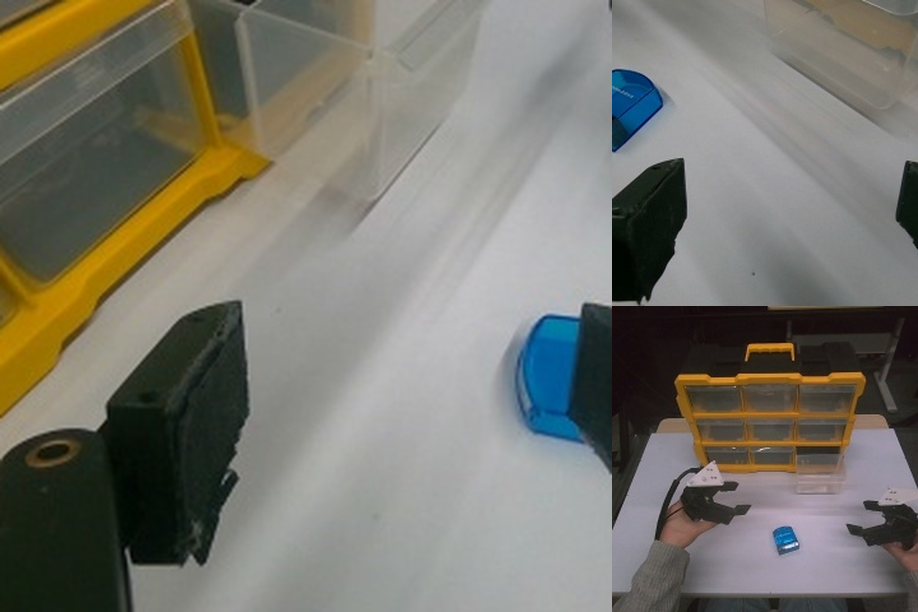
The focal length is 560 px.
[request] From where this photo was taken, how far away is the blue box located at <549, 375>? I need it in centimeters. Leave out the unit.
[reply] 21.8
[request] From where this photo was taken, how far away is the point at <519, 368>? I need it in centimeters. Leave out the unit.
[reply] 22.6
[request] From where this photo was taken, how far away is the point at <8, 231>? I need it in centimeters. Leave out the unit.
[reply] 22.6
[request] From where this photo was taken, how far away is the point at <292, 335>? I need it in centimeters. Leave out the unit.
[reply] 25.8
